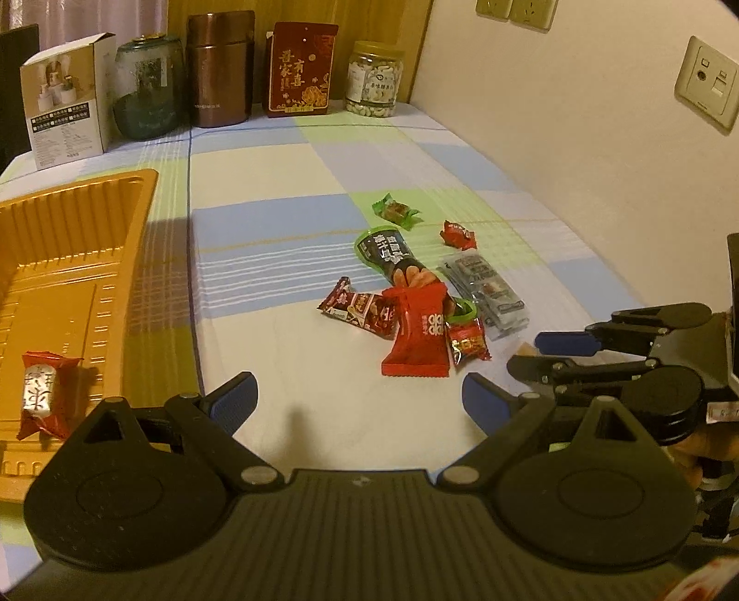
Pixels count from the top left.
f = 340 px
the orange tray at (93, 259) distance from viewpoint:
25 centimetres
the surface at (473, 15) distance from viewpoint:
45 centimetres
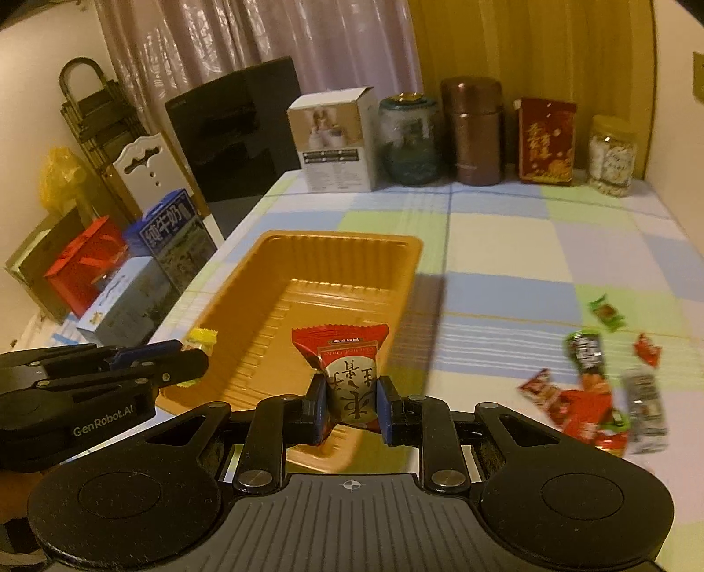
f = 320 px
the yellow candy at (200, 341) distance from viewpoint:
21 centimetres
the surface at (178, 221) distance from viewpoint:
85 centimetres
